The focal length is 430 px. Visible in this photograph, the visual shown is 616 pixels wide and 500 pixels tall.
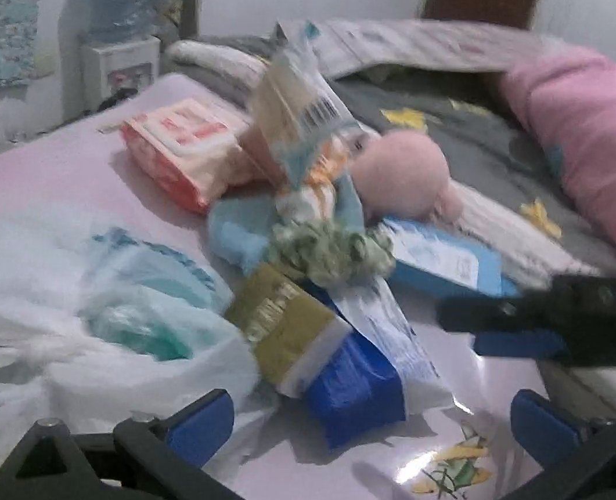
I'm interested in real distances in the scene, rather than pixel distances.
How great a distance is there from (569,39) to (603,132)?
222.7 centimetres

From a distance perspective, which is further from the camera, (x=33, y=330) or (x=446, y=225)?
(x=446, y=225)

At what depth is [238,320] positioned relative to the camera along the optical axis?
265 millimetres

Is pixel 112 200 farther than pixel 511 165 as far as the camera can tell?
No

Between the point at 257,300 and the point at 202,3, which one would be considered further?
the point at 202,3

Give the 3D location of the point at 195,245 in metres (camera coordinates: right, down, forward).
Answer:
(-0.103, -0.005, 0.392)

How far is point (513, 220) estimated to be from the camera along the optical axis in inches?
15.82

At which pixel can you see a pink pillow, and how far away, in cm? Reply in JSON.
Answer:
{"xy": [612, 152], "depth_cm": 41.2}

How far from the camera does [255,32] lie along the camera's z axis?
1978 mm

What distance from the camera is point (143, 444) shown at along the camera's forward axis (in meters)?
0.08

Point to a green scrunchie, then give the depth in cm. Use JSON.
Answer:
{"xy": [334, 248], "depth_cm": 27.0}

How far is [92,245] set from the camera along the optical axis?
246mm

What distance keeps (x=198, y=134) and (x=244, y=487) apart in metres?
0.35

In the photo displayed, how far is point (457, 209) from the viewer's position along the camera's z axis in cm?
39.0

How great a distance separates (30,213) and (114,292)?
0.09 m

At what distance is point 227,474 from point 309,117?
25.8 centimetres

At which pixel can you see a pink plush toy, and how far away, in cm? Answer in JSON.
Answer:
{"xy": [403, 176], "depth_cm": 37.8}

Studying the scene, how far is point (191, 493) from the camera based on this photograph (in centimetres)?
6.6

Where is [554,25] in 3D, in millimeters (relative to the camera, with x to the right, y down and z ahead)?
(1375, -1382, 2019)

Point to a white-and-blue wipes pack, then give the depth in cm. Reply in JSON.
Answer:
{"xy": [368, 361], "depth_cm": 24.7}

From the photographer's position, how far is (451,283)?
33.0 centimetres

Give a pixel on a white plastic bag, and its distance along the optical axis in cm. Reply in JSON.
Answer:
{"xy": [78, 326], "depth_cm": 19.4}
